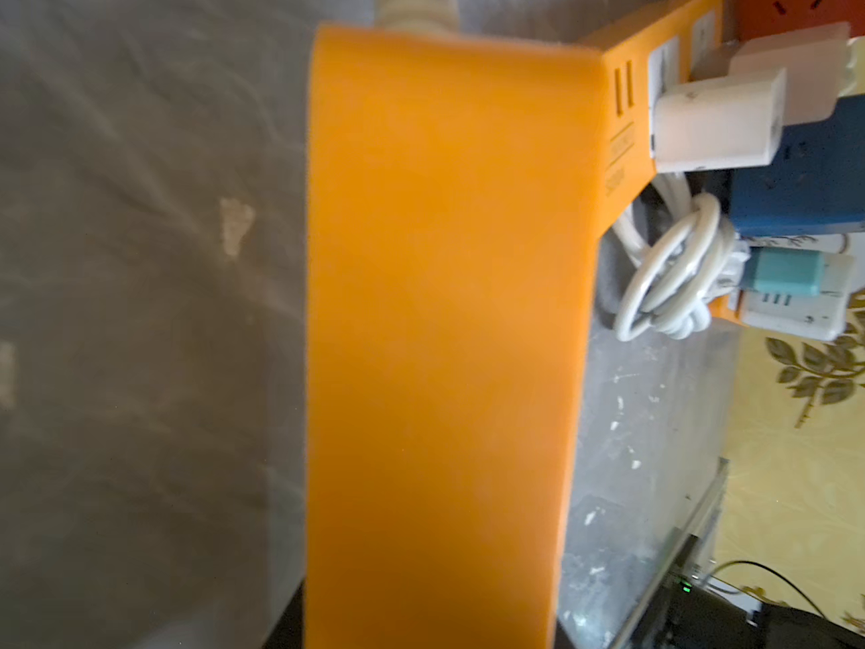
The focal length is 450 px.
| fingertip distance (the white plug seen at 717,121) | 164 mm |
